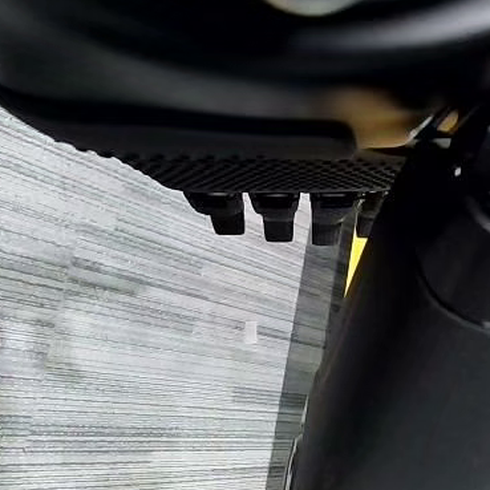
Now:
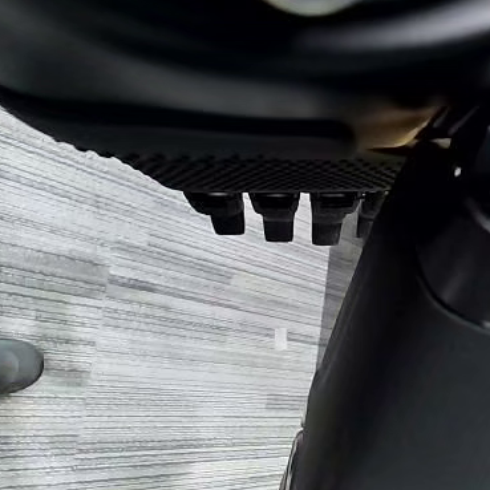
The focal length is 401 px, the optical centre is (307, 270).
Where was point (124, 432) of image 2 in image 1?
[80, 416]
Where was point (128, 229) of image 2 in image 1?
[95, 212]
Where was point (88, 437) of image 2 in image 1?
[42, 419]
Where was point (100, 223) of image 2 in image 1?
[65, 205]
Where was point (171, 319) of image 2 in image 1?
[136, 305]
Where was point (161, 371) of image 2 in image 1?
[122, 357]
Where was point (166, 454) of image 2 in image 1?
[124, 441]
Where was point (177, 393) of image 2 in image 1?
[138, 380]
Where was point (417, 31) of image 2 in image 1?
on the gripper
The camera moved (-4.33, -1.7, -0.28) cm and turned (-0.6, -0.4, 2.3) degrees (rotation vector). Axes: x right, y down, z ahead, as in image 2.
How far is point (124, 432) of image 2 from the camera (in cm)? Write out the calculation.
In image 1: (80, 416)
Lens distortion: small
Corrected for the turn = (80, 416) rotated by (0.6, 0.4, -2.3) degrees = (90, 420)
Disparity in x = 90 - 124 = -34 px
Pixels from centre = 90 - 307 = -217 px
Depth = (focal length * move right - pixels from centre * move ahead) / disparity = (401 * (-4.33) - (-217) * (-0.28)) / (-34) = (-1736.33 - 60.76) / (-34) = -1797.09 / (-34) = 52.9 cm
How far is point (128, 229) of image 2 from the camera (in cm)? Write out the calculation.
In image 1: (95, 212)
Lens distortion: small
Corrected for the turn = (95, 212) rotated by (0.6, 0.4, -2.3) degrees = (96, 216)
Disparity in x = 96 - 128 = -32 px
Pixels from centre = 96 - 307 = -211 px
Depth = (focal length * move right - pixels from centre * move ahead) / disparity = (401 * (-4.33) - (-211) * (-0.28)) / (-32) = (-1736.33 - 59.08) / (-32) = -1795.41 / (-32) = 56.1 cm
